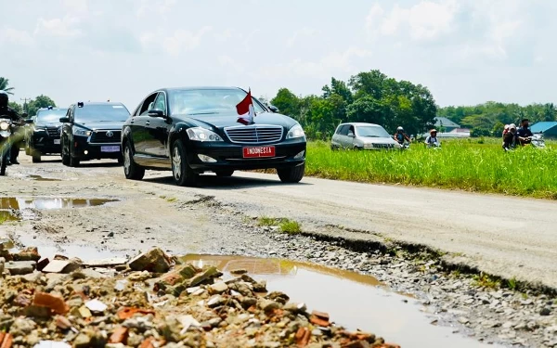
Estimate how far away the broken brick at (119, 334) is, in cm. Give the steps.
Edge pixels: (110, 336), (127, 336)
Physical size: about 8.5 cm
Apparent size = 127 - 110 = 17 px
Focal length: about 800 px
Distance from the camera = focal length * physical size / apparent size = 800 * 8.5 / 17 = 400.0 cm
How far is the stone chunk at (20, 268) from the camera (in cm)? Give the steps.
Edge pixels: (5, 268), (34, 267)
Physical size: about 20.8 cm
Apparent size = sqrt((34 - 5)^2 + (268 - 267)^2) = 29 px
Distance from the camera = focal length * physical size / apparent size = 800 * 20.8 / 29 = 573.8 cm
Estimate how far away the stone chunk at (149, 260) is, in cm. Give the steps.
Edge pixels: (128, 262), (170, 266)
Physical size: about 30.8 cm
Apparent size = sqrt((170 - 128)^2 + (266 - 262)^2) = 42 px
Distance from the camera = focal length * physical size / apparent size = 800 * 30.8 / 42 = 586.7 cm
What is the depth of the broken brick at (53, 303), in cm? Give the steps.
Edge pixels: (33, 296), (68, 308)
Physical size: about 19.8 cm
Apparent size = sqrt((68 - 33)^2 + (308 - 296)^2) = 37 px
Distance from the camera = focal length * physical size / apparent size = 800 * 19.8 / 37 = 428.1 cm
